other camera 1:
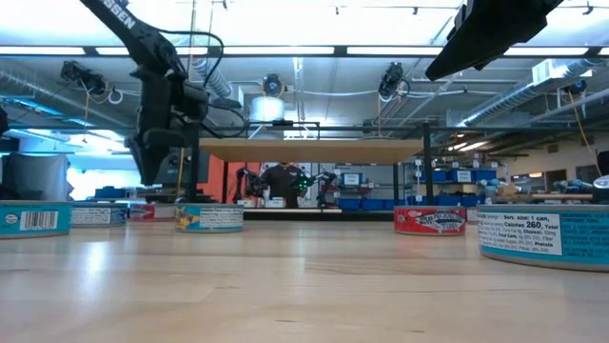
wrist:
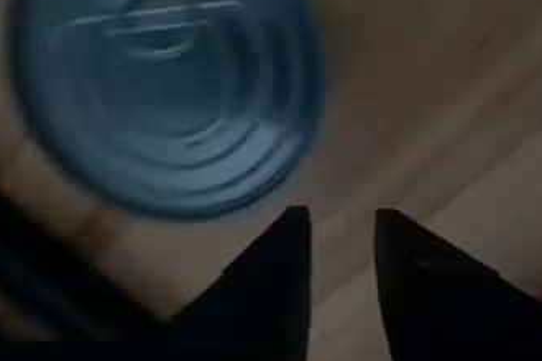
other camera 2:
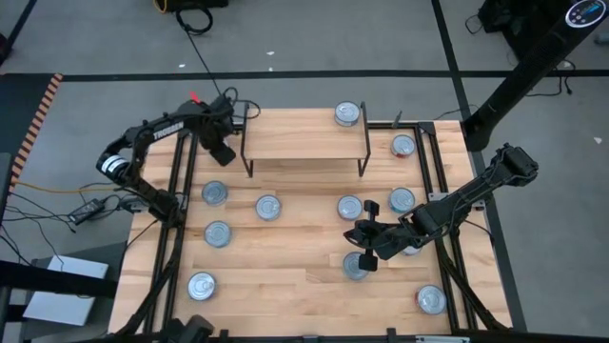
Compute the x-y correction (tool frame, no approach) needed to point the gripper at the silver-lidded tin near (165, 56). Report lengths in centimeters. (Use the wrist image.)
left 5.2, then up 2.5
